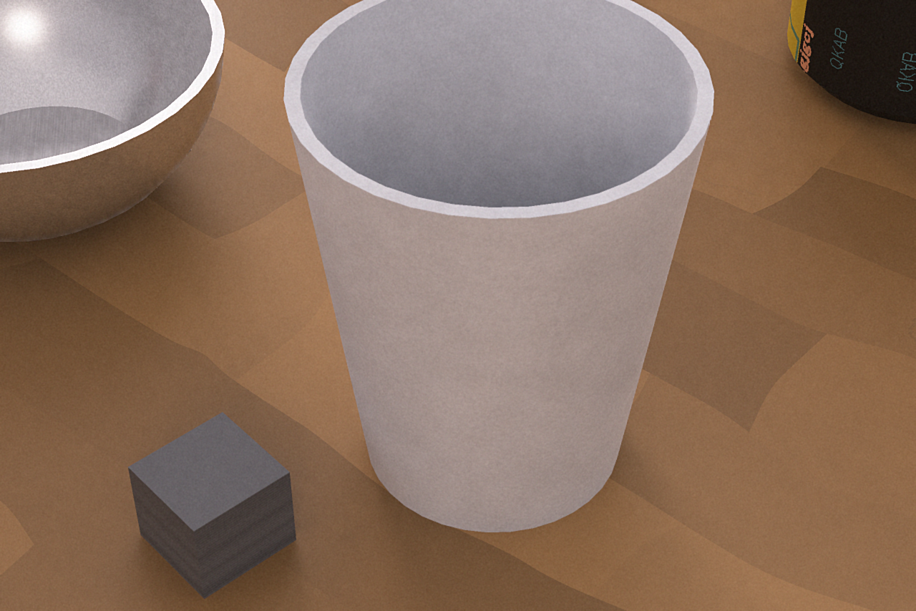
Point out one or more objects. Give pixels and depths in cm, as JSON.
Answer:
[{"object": "cup", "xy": [497, 297], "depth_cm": 30.5}]

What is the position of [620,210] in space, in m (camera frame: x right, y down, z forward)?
(0.028, -0.016, 0.297)

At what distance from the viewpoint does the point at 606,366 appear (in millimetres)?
331

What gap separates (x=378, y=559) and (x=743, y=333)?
10.8 cm

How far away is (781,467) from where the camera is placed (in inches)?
14.77

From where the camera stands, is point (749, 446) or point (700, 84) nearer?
point (700, 84)

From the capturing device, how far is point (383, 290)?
1.030 ft

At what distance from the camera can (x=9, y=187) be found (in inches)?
15.36

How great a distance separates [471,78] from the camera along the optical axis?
0.359 m

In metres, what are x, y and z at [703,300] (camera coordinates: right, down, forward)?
(0.059, -0.001, 0.416)

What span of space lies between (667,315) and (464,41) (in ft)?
0.310

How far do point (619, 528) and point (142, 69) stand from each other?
0.630 ft

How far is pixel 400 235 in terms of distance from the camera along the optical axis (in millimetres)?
300

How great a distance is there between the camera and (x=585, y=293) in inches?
12.19

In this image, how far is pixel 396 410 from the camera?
34.1 centimetres

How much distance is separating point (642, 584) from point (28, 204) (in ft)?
0.538

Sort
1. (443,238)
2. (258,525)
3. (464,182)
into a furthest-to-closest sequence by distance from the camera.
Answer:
(464,182)
(258,525)
(443,238)

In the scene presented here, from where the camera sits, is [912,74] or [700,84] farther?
[912,74]
